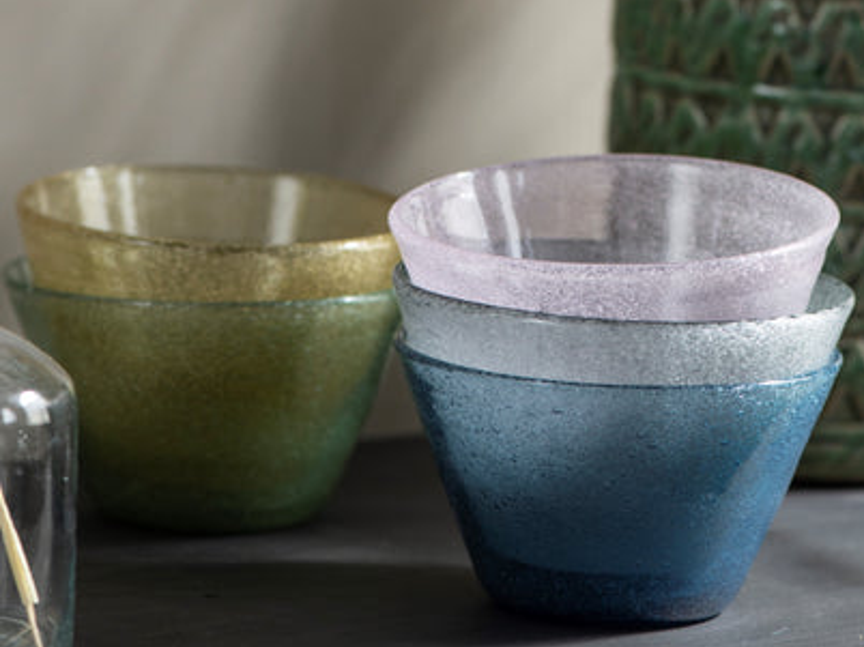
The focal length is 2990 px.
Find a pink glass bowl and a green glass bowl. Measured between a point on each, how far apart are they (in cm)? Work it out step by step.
Pink glass bowl: pixel (617, 237), depth ~ 94.5 cm
Green glass bowl: pixel (207, 235), depth ~ 101.2 cm
Gap in the image plane ~ 13.7 cm
Depth gap = 101.2 - 94.5 = 6.7 cm
Total distance = sqrt(gap in the image plane**2 + depth gap**2) = sqrt(13.7**2 + 6.7**2) = 15.3 cm
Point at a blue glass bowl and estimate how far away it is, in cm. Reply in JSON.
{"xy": [613, 484], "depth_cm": 85.4}
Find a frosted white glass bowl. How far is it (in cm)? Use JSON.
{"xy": [622, 340], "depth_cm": 84.3}
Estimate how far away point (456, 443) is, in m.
0.873
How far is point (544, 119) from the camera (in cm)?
112.6
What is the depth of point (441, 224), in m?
0.912
